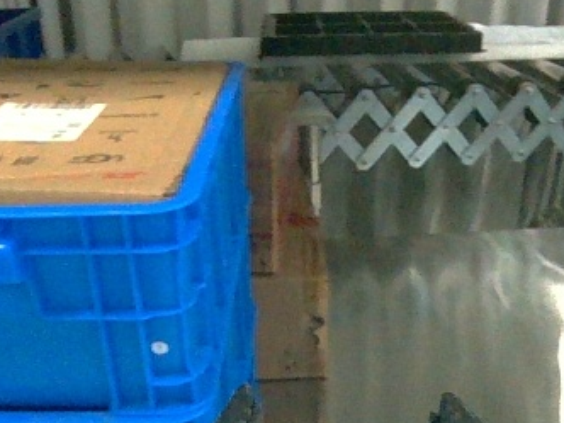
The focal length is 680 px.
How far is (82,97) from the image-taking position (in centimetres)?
67.6

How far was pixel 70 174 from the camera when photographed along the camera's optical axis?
1.608ft

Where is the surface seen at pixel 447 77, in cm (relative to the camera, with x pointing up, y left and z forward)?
(28.0, -34.6, 145.4)

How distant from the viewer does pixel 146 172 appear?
0.485 m

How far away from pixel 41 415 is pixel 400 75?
1153mm

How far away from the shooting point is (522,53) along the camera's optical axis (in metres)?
1.541

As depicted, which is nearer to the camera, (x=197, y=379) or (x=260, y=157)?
(x=197, y=379)

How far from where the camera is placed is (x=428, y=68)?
1.497 m

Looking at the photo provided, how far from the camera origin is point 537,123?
4.680 ft

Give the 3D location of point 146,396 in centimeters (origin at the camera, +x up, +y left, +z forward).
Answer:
(-13.0, 9.5, 46.9)

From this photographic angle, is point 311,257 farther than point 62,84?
Yes

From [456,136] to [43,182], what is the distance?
1.077 metres

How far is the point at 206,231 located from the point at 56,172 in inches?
4.64

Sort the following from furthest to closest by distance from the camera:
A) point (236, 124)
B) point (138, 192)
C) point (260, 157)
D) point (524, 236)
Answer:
point (524, 236)
point (260, 157)
point (236, 124)
point (138, 192)

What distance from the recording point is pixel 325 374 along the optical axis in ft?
3.299

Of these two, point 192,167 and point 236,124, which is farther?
point 236,124

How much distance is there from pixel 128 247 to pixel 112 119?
0.757ft

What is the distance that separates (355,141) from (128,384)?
0.997 metres

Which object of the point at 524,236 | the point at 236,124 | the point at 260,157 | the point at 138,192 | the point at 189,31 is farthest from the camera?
the point at 189,31

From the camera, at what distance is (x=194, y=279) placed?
1.526 ft

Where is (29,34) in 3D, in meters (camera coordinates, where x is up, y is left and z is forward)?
(0.291, 0.418, 1.146)

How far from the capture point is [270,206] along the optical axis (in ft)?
2.931

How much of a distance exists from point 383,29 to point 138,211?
1271mm
